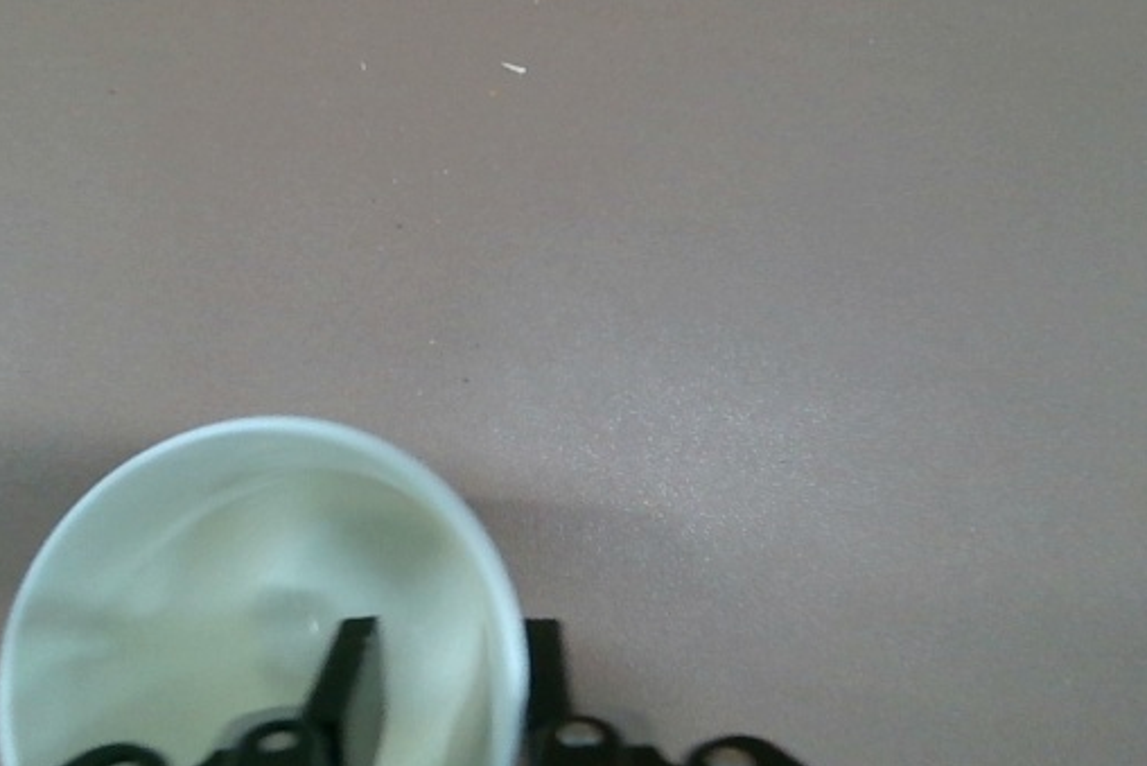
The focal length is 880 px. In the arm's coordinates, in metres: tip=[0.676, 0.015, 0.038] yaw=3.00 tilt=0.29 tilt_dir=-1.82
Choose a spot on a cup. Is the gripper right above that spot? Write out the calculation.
Cup: at (211, 615)
Going straight down, the gripper lands at: (452, 640)
Gap right in the picture ≈ -0.049 m
Gap up in the picture ≈ 0.007 m
Picture right, in the arm's axes = (cos(yaw), sin(yaw)) = (cos(3.00), sin(3.00)) = (-0.990, 0.141)
Picture up, in the arm's axes = (-sin(yaw), cos(yaw)) = (-0.141, -0.990)
Move = gap right · picture right + gap up · picture up = -0.049 · (-0.990, 0.141) + 0.007 · (-0.141, -0.990) = (0.048, -0.014) m
Goal = tip + move = (0.676, 0.015) + (0.048, -0.014) = (0.724, 0.001) m
Length of the move = √(0.048² + (-0.014)²) = 0.050 m
Lined up (within 0.02 m)? 0.050 ≥ 0.02, so no
